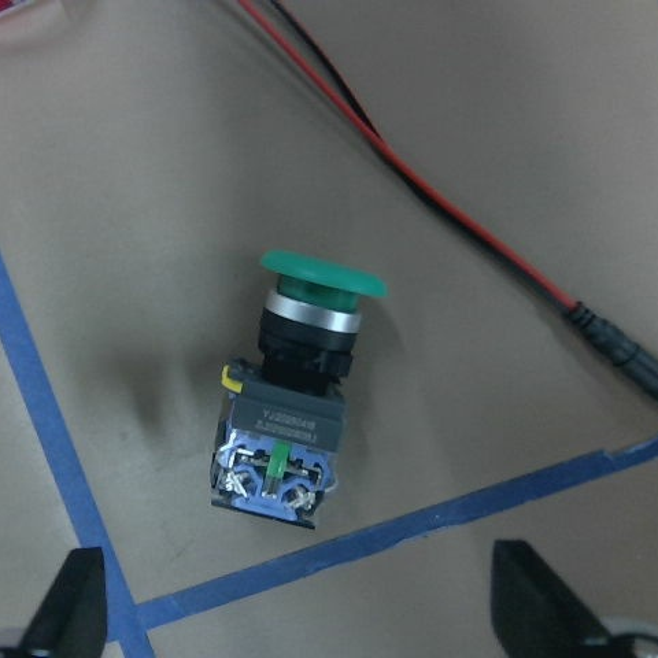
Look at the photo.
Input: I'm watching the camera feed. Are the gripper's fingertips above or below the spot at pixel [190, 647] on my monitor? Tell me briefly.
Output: In the picture, the gripper's fingertips are above the spot at pixel [190, 647].
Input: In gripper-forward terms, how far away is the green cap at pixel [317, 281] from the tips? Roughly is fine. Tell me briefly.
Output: Approx. 24 millimeters.
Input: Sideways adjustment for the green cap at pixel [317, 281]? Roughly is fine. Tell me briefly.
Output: Just about 8 millimeters right.
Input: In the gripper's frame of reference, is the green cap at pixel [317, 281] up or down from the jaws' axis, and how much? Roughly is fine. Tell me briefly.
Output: The gripper should go 69 millimeters up.
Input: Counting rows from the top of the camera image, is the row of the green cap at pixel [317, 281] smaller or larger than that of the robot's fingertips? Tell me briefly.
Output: The row number is smaller for the green cap at pixel [317, 281].
